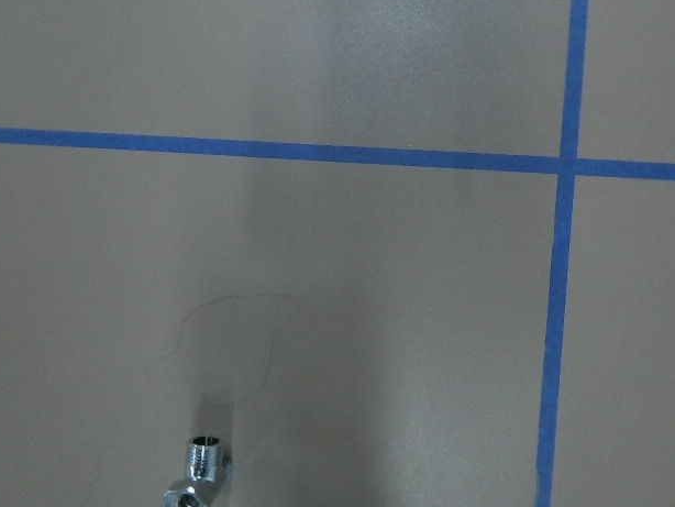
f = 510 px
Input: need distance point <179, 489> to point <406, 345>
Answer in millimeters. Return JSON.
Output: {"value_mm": 149}
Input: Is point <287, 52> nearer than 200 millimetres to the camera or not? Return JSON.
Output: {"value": false}
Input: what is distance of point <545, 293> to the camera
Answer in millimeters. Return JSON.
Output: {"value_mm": 305}
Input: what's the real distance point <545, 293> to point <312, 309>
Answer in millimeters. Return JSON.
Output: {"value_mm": 141}
